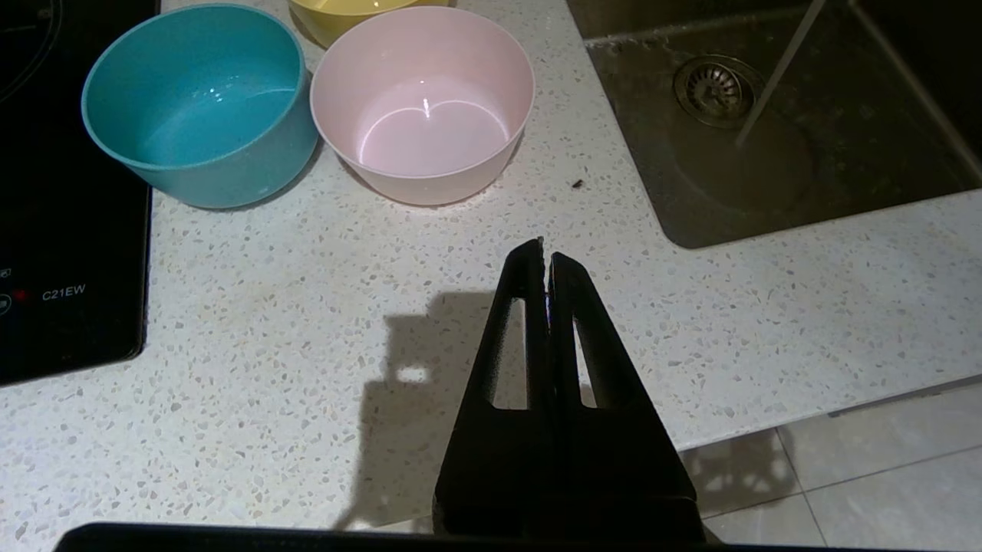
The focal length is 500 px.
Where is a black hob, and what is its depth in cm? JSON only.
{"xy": [73, 196], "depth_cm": 27.8}
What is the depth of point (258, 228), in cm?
27.5
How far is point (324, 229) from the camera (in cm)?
27.6
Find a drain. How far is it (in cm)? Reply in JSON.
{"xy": [717, 83], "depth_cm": 58.4}
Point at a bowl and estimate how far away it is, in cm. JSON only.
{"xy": [196, 104], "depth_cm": 30.5}
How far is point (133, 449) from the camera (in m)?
0.229
